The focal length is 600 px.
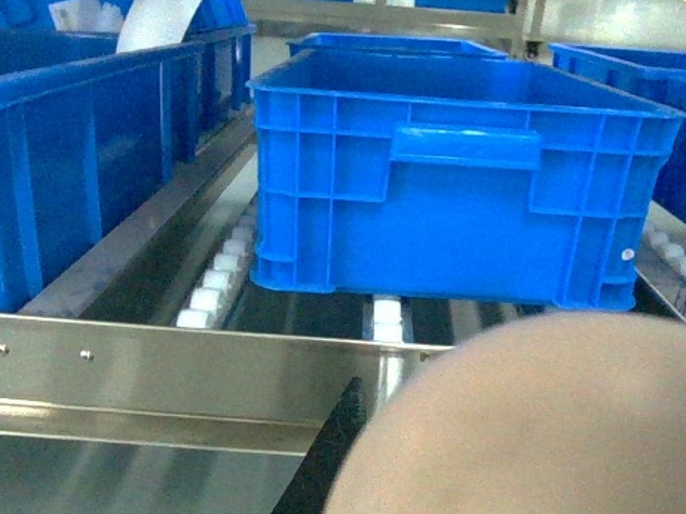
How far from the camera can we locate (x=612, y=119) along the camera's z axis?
16.64 inches

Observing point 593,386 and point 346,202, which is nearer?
point 593,386

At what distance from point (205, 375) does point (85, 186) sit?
189 millimetres

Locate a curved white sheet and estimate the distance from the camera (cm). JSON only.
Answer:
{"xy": [172, 2], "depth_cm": 78.3}

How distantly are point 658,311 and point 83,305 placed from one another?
0.446 meters

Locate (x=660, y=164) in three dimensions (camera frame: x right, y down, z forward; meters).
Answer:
(0.239, -0.070, 0.438)

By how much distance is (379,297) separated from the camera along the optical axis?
1.671 feet

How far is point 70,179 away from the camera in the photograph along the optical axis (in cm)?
45.9

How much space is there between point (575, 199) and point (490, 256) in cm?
7.8

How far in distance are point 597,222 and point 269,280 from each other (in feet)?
0.879

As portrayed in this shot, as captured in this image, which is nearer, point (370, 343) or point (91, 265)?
point (370, 343)

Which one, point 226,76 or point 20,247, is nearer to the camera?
point 20,247

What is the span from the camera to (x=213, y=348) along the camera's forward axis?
0.414 metres

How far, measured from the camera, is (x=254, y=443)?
1.373ft

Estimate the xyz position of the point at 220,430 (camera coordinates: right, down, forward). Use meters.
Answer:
(-0.086, 0.122, 0.428)

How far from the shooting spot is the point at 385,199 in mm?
462

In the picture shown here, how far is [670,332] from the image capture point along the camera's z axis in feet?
0.240

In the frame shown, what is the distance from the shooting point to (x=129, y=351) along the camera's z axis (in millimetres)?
418
